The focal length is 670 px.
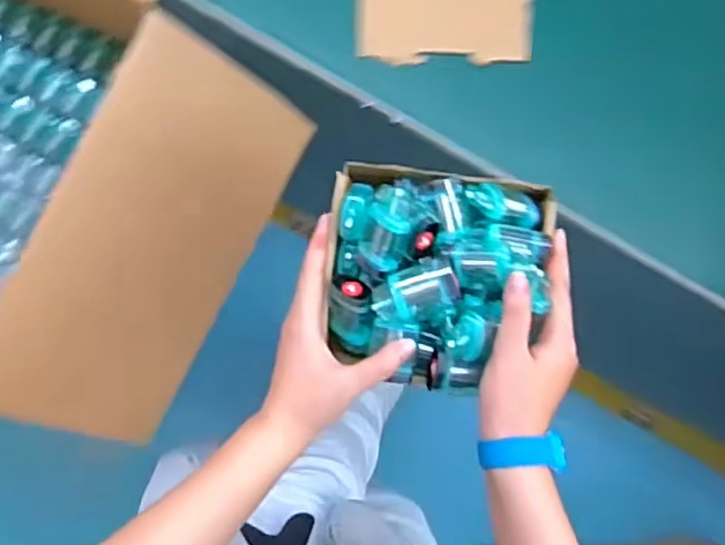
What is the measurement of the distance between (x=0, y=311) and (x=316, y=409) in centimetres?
32.3

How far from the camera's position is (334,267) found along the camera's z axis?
0.490 metres

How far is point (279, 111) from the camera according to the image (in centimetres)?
68.2

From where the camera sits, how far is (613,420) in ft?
4.772

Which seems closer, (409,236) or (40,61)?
(409,236)

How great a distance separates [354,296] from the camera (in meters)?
0.466

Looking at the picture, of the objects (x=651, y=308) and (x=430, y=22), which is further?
(x=651, y=308)

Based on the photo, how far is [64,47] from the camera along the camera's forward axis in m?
0.869

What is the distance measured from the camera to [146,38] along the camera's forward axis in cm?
60.1

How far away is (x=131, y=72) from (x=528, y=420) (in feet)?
1.470

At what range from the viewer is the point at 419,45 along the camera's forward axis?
23.91 inches

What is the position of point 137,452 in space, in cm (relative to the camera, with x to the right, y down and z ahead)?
(-28.7, 22.9, 85.7)

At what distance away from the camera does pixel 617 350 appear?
1413mm

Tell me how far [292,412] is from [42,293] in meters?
0.282

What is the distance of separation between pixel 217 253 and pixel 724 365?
1031mm

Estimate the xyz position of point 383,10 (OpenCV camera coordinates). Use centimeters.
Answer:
(2.0, -23.9, 61.4)

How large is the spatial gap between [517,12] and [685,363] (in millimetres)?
976

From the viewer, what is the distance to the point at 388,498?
3.295ft

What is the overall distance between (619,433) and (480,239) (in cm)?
114.4

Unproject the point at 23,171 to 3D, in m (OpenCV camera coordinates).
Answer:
(-0.447, -0.133, 0.885)

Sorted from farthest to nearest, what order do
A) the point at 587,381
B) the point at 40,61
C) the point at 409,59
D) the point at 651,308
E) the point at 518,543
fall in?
the point at 587,381 → the point at 651,308 → the point at 40,61 → the point at 409,59 → the point at 518,543

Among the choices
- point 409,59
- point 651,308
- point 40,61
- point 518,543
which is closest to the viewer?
point 518,543

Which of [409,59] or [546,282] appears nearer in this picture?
[546,282]
